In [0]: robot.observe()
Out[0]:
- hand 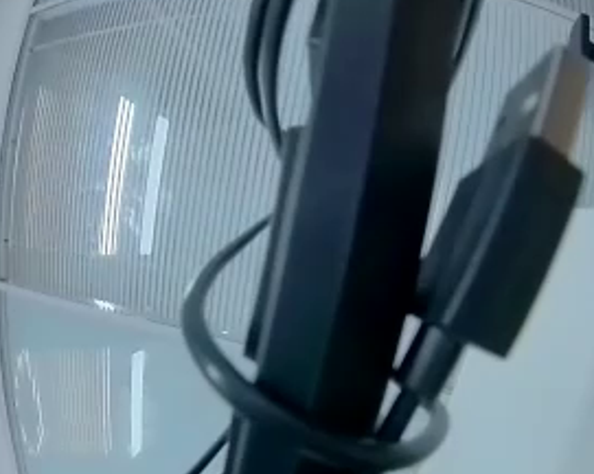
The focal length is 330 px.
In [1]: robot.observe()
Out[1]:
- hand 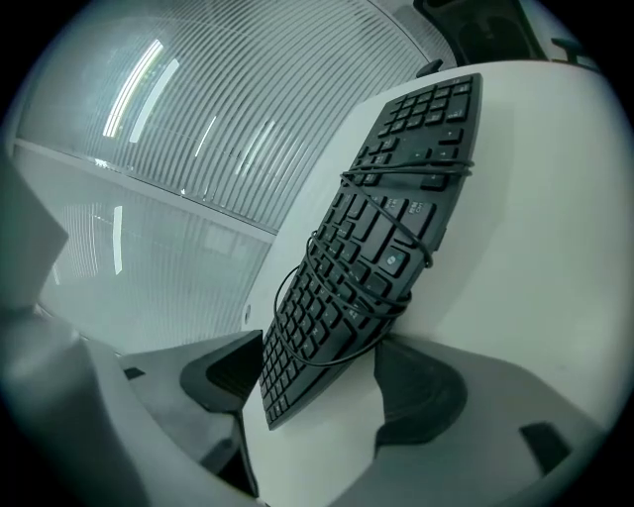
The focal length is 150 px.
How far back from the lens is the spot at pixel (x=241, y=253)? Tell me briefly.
Around 44.3 centimeters.
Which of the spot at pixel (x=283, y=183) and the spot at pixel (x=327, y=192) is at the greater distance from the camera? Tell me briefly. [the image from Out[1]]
Looks like the spot at pixel (x=283, y=183).
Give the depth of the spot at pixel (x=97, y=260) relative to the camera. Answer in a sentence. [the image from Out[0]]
It's about 89.6 centimeters away.
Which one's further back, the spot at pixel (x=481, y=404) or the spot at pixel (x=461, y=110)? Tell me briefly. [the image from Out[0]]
the spot at pixel (x=461, y=110)
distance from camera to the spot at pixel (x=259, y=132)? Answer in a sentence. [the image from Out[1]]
It's roughly 30.8 centimeters from the lens.
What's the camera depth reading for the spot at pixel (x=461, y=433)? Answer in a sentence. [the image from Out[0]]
The depth is 58.1 centimeters.
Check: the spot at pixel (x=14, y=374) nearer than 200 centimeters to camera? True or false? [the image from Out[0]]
True.
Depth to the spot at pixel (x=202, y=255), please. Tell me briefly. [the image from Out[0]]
About 84.0 centimeters.
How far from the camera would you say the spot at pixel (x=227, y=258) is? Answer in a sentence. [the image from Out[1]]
That's 43.4 centimeters.
